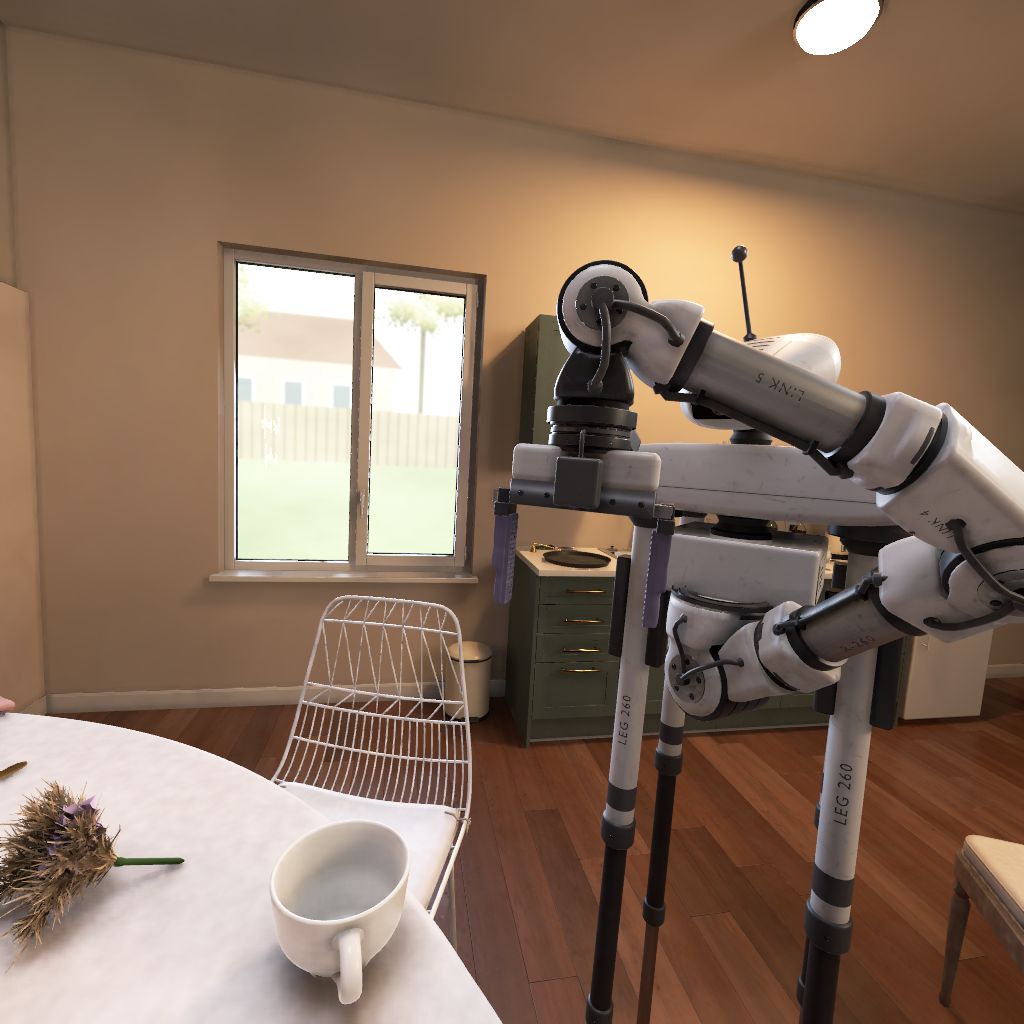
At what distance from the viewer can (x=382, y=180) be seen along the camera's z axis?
8.889 feet

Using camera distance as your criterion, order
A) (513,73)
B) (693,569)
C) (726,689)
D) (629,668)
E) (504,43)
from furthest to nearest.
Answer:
1. (513,73)
2. (504,43)
3. (629,668)
4. (693,569)
5. (726,689)

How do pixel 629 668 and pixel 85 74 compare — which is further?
pixel 85 74

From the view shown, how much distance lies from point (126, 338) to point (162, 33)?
4.380 ft

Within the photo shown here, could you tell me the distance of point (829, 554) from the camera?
3.066m

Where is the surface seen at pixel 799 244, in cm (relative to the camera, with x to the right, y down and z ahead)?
(174.6, -162.4, 320.4)

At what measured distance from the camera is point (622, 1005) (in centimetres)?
140.3

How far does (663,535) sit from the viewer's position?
39.6 cm

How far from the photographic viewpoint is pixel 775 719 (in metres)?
2.951

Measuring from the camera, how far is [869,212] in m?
3.271

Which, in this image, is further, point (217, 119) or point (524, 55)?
point (217, 119)

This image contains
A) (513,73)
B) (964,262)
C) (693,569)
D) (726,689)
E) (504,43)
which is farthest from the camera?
(964,262)

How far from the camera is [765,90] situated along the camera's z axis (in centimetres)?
247.6

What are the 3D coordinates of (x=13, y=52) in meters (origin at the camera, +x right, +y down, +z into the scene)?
(-2.224, -2.050, 2.354)

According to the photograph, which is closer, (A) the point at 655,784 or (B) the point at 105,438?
(A) the point at 655,784

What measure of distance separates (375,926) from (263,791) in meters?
0.249

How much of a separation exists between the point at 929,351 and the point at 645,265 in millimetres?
2061

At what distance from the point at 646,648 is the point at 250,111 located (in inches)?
123.17

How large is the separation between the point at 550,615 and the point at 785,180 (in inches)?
114.98

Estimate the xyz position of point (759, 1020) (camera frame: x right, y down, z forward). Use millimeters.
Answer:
(649, 1334, 1384)

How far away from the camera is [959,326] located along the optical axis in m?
3.497

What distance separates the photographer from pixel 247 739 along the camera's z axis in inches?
100.37

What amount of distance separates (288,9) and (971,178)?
12.265 ft
